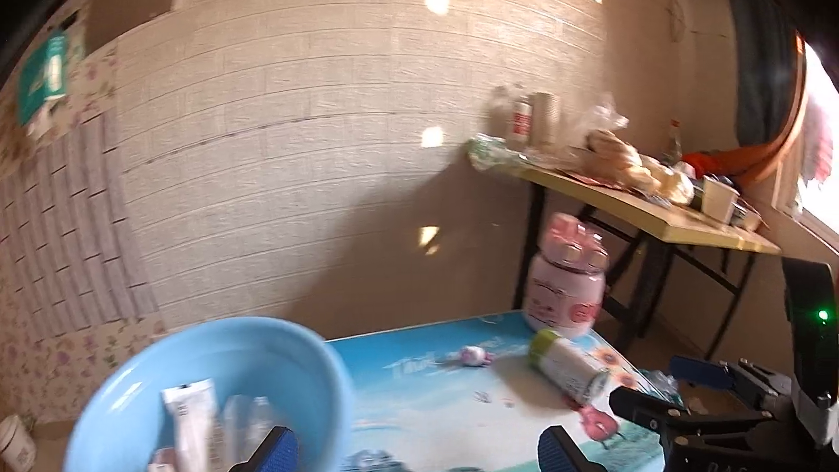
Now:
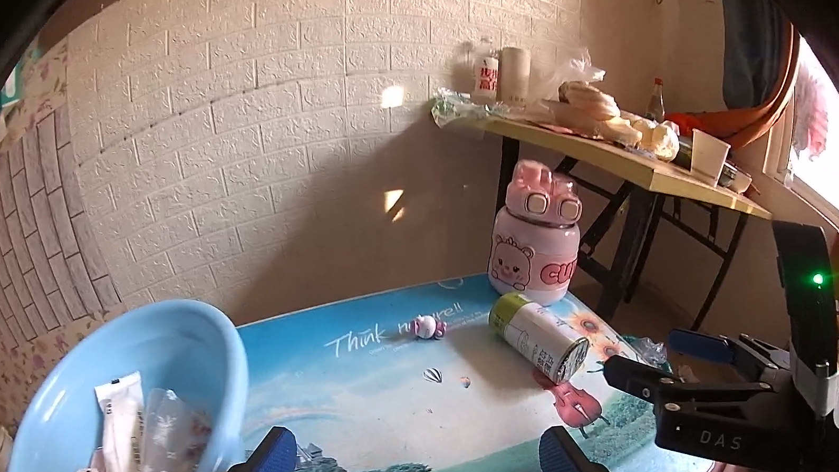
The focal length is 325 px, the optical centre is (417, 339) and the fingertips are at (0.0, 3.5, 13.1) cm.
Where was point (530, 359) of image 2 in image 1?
[560, 386]
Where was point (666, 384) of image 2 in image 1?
[673, 416]
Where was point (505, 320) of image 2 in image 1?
[541, 353]
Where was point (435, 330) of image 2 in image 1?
[482, 359]
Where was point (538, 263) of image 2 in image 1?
[567, 304]
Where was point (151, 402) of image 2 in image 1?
[234, 407]
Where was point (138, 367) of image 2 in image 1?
[211, 375]
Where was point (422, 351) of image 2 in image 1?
[471, 376]
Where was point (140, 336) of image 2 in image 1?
[218, 346]
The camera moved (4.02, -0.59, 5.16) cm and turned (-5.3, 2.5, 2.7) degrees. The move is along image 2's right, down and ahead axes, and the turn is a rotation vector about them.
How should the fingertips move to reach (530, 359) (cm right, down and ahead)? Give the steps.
In image 1: (560, 386)
Lens distortion: too large to triangulate
Estimated depth ≈ 28.1 cm
Right of the camera ≈ 10.2 cm
Down from the camera ≈ 1.9 cm
Offset = (right, down, depth) − fingertips = (10.2, 1.9, 28.1) − (0.0, 3.5, 13.1) = (10.2, -1.6, 15.0) cm
Would the fingertips close on that exact spot? no
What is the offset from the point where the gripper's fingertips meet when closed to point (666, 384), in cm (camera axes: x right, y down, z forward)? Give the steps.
In image 1: (673, 416)
Lens distortion: too large to triangulate
Estimated depth ≈ 11.8 cm
Right of the camera ≈ 11.7 cm
Down from the camera ≈ 2.1 cm
Offset = (right, down, depth) − fingertips = (11.7, 2.1, 11.8) − (0.0, 3.5, 13.1) = (11.7, -1.4, -1.3) cm
Would the fingertips close on that exact spot? no
